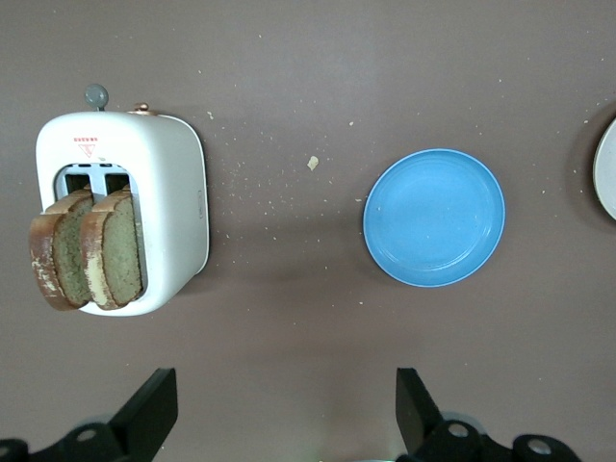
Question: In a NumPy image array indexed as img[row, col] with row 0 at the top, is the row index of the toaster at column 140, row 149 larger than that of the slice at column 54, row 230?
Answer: no

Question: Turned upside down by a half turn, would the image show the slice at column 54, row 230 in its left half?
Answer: no

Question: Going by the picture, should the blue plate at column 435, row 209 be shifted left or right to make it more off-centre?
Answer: right

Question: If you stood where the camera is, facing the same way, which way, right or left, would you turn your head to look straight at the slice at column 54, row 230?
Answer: left

